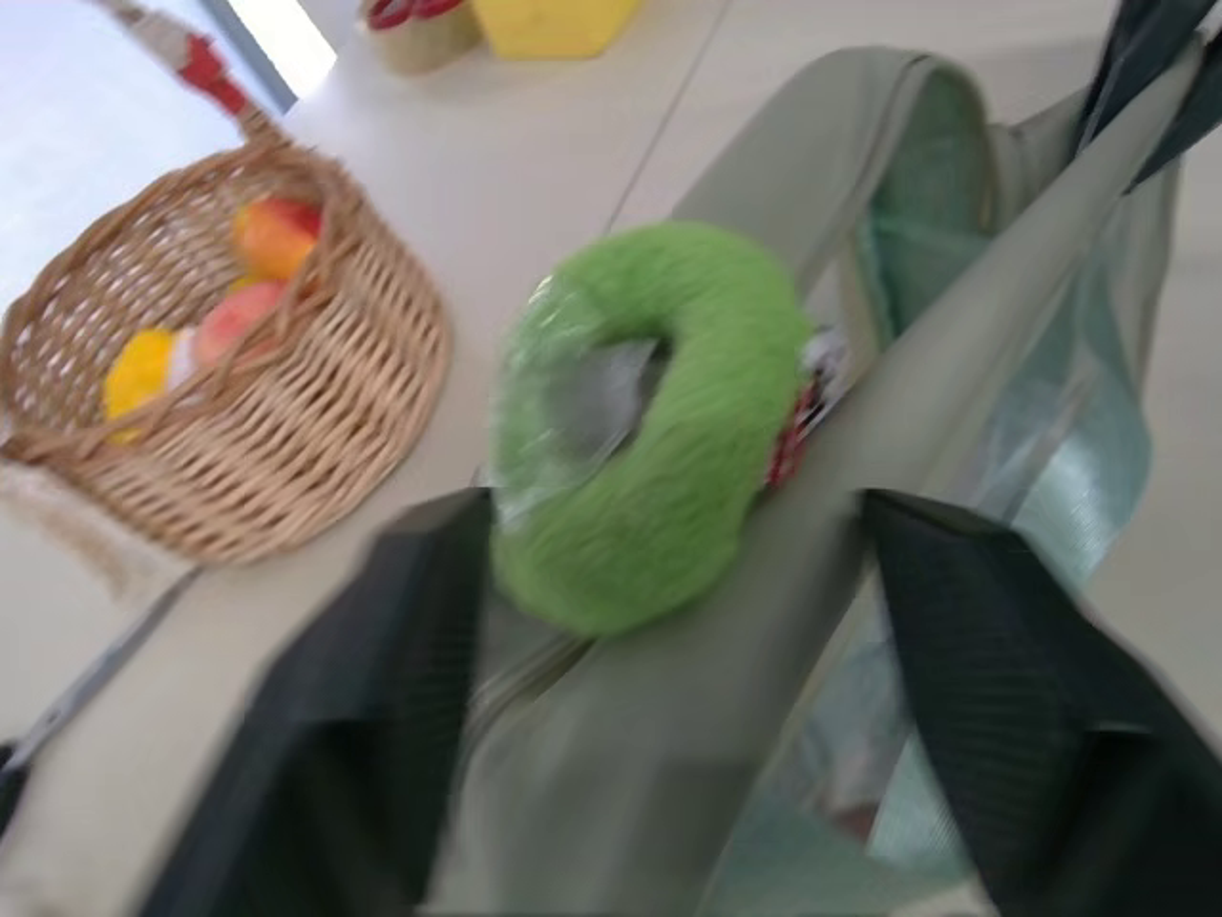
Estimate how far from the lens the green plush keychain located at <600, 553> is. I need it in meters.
The camera is 0.098 meters from the green plush keychain located at <600, 553>.
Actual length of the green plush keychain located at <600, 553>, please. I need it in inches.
I'd say 2.4 inches.
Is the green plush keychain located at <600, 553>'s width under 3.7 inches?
Yes.
